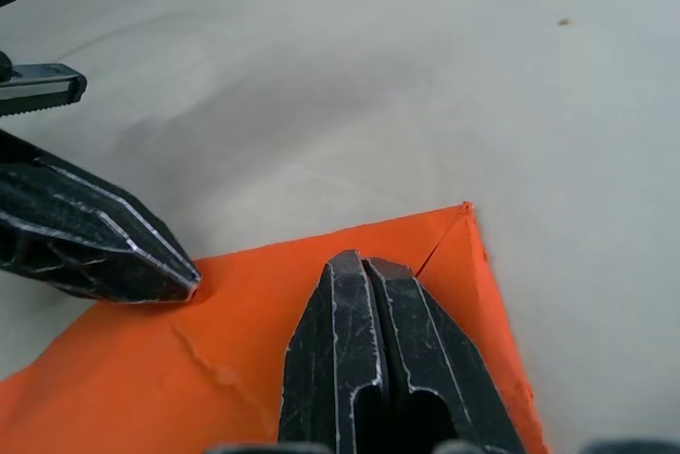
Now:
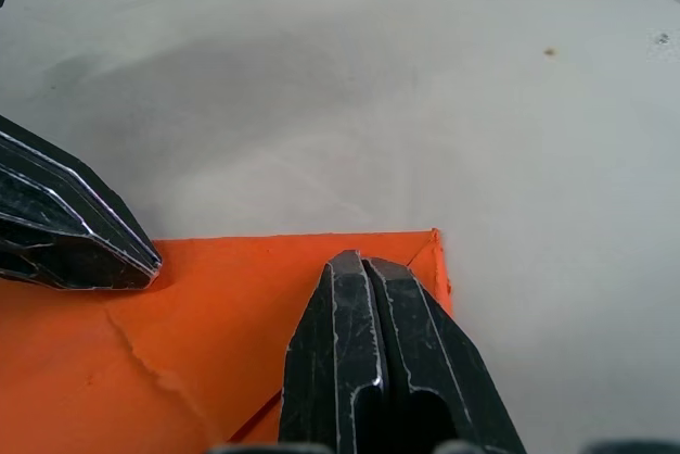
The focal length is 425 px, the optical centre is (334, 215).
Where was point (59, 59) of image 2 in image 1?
[128, 122]
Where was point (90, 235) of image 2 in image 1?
[133, 250]
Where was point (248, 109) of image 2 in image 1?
[280, 133]
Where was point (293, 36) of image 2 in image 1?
[317, 64]
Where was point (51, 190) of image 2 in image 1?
[103, 213]
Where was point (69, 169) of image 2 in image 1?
[121, 199]
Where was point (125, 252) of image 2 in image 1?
[165, 266]
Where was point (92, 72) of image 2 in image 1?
[153, 127]
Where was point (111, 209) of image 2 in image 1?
[155, 230]
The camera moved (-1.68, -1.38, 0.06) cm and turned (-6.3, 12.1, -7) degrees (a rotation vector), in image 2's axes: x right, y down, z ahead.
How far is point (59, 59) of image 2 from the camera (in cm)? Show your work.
Match in image 1: (128, 122)
Lens distortion: small
With the camera's turn undone = (128, 122) rotated by (6.3, -12.1, 7) degrees = (11, 19)
Parallax in x = 11 - 59 = -48 px
Pixels from centre = 11 - 334 = -323 px
Depth = (focal length · move right - pixels from centre · move ahead) / parallax = (425 · (-1.68) - (-323) · 0.06) / (-48) = (-714 - (-19.38)) / (-48) = -694.62 / (-48) = 14.5 cm
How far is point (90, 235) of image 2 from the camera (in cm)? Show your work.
Match in image 1: (133, 250)
Lens distortion: small
With the camera's turn undone = (133, 250) rotated by (6.3, -12.1, 7) degrees = (9, 171)
Parallax in x = 9 - 90 = -81 px
Pixels from centre = 9 - 334 = -325 px
Depth = (focal length · move right - pixels from centre · move ahead) / parallax = (425 · (-1.68) - (-325) · 0.06) / (-81) = (-714 - (-19.5)) / (-81) = -694.5 / (-81) = 8.6 cm
